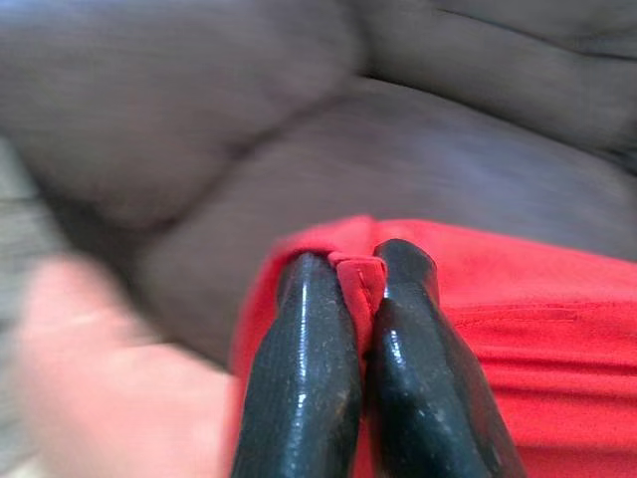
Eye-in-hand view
**Question:** Is the point at <77, 48> at less than 80 cm from the camera?
**Answer:** yep

**Question:** please estimate depth for the point at <143, 151>
(in centimeters) Leave out the unit.
**Answer:** 37.1

**Question:** The point at <23, 87> and the point at <590, 334>: which of them is farther from the lens?
**Answer:** point at <23, 87>

**Question:** What depth does the camera see the point at <423, 294> at in centimeters? Leave out the unit.
**Answer:** 6.7

**Question:** From the camera's point of view, which is nearer: the point at <82, 165> or the point at <608, 305>?
**Answer:** point at <608, 305>

**Question:** How much is the distance from the point at <590, 334> to the point at <77, 48> in centimeters? Leave out the unit.
**Answer:** 44.4

